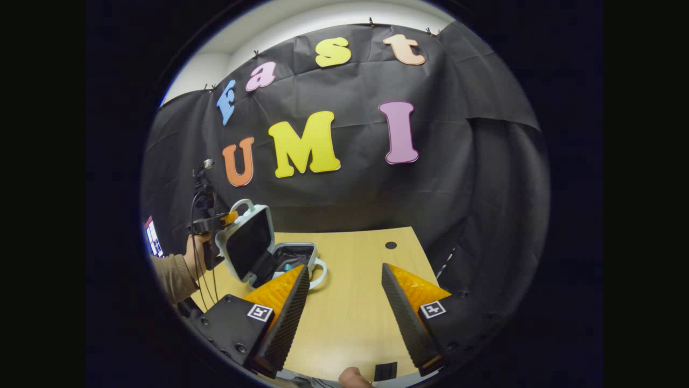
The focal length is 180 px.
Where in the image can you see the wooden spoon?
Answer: Wooden spoon not found
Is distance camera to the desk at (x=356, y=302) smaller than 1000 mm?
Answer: Yes
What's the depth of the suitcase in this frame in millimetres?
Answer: 675
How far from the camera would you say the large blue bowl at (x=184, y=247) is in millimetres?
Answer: Not in this picture
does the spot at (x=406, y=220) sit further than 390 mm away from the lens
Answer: Yes
